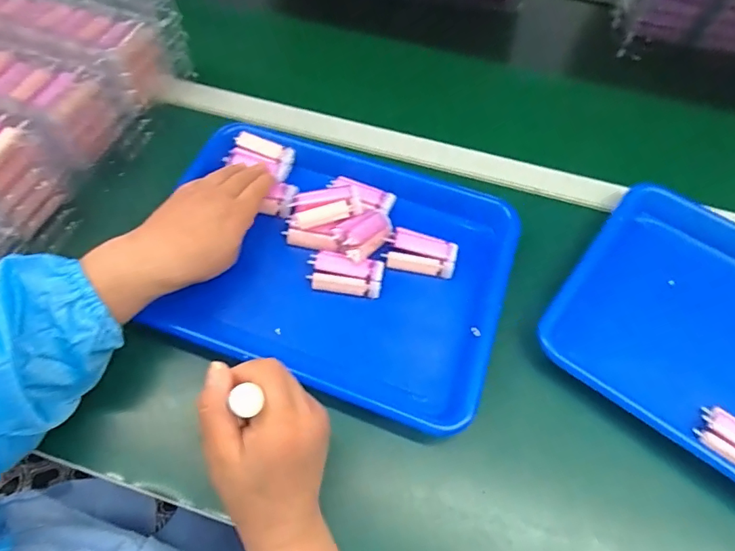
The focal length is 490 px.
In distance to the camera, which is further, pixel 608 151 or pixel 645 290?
pixel 608 151

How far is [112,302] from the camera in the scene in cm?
36.6

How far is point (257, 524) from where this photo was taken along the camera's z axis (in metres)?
0.30

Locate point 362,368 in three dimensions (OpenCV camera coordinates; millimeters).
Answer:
(-5, 81, 424)

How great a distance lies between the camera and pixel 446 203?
1.679ft

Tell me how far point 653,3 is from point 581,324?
536 mm

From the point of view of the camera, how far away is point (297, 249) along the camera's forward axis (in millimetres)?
482

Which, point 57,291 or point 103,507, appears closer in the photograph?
point 57,291

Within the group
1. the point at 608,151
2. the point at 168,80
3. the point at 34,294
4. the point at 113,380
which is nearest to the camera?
the point at 34,294

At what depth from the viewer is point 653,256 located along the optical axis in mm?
519

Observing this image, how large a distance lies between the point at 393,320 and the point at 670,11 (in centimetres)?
62.6

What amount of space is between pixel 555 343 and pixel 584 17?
0.71 metres

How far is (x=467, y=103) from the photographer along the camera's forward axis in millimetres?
728

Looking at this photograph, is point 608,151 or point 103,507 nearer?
point 103,507

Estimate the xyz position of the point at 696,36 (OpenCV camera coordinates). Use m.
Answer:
(0.470, -0.343, 0.728)

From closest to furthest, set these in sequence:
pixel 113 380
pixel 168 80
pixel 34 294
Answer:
1. pixel 34 294
2. pixel 113 380
3. pixel 168 80

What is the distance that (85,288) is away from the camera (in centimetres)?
35.5

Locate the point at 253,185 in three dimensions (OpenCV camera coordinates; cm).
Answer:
(-11.0, -8.6, 46.5)

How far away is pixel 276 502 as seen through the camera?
303 mm

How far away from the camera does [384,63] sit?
29.84 inches

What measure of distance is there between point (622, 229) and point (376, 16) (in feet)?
1.75

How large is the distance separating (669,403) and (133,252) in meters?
0.47

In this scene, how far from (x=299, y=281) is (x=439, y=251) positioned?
5.39 inches
